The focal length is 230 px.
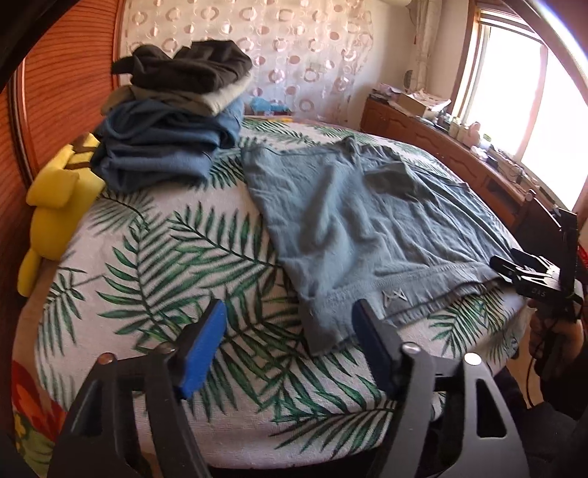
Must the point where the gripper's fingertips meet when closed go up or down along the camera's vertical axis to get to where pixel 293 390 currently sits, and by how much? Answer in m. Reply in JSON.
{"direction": "down", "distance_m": 0.040}

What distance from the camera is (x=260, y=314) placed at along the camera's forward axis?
13.3 cm

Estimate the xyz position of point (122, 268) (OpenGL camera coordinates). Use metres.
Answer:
(-0.123, -0.016, -0.135)

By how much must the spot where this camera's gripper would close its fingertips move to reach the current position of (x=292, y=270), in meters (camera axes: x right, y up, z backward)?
(0.003, 0.020, -0.015)

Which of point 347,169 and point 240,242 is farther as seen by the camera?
point 347,169

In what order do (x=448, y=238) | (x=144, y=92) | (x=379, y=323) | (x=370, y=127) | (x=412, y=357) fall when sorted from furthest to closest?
(x=370, y=127) > (x=448, y=238) > (x=144, y=92) > (x=379, y=323) > (x=412, y=357)

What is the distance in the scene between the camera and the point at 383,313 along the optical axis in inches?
5.43

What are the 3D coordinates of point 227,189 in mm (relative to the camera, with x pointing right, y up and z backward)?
(-61, 57, -216)

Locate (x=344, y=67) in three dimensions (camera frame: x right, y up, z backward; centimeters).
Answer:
(51.2, 164.3, -154.5)

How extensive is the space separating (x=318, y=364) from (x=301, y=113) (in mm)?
2158

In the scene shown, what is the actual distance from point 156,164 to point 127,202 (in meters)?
0.051

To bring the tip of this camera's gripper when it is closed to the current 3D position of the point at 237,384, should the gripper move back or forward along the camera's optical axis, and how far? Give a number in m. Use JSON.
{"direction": "back", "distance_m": 0.029}

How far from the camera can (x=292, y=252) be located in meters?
0.166

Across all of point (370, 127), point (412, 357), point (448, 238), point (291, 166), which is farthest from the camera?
point (370, 127)

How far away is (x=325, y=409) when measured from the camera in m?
0.097

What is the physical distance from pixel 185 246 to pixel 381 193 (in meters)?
0.219

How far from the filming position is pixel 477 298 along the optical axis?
165mm

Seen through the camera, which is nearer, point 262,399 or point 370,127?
point 262,399

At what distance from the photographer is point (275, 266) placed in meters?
0.160

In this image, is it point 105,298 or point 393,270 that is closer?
point 105,298

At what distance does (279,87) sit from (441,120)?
1425mm

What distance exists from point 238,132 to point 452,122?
194.1 cm

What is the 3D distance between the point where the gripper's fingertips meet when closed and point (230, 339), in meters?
0.039

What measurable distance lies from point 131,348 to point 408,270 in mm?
203

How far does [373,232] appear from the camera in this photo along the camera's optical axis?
196 millimetres

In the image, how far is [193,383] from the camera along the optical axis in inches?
2.53

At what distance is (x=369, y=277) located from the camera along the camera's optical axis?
15.2 centimetres
